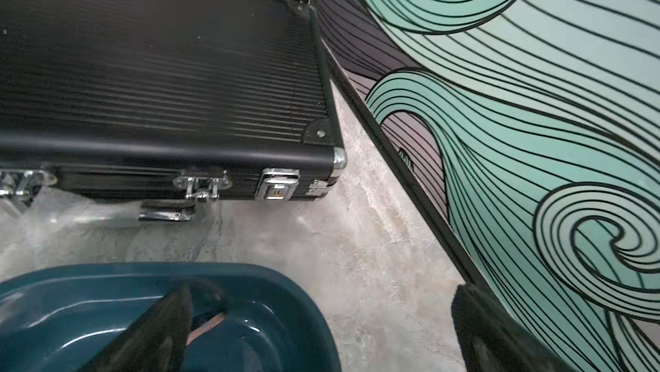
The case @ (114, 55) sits 204 millimetres from the gripper's fingertips.
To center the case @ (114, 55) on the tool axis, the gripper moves 145 millimetres left and 57 millimetres up.
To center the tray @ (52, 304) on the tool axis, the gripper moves 135 millimetres left and 39 millimetres down.
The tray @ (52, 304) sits 142 millimetres from the gripper's fingertips.
